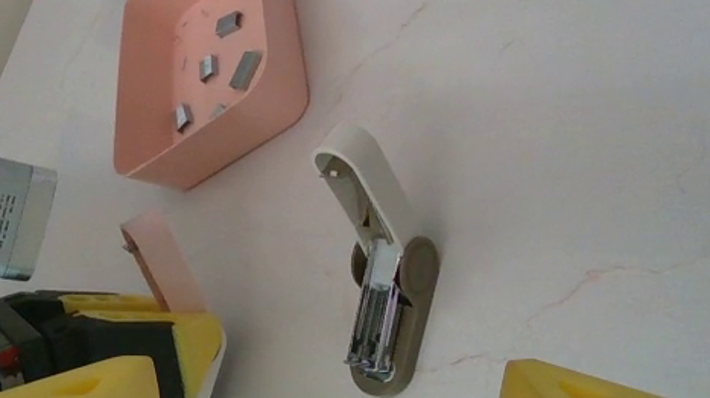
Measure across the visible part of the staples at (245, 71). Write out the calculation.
Real size ≈ 2.7 cm
Opposite edges: (236, 90), (255, 52)
Size in the image = √((255 − 236)² + (90 − 52)²) = 42 px
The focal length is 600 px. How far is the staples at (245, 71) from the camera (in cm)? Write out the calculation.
Distance = focal length × real size ÷ size in the image = 600 × 2.7 ÷ 42 = 38.6 cm
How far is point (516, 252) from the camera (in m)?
0.23
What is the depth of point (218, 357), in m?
0.27
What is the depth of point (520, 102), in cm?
25.6
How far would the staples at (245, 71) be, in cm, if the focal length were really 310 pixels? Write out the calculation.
Distance = focal length × real size ÷ size in the image = 310 × 2.7 ÷ 42 = 19.9 cm
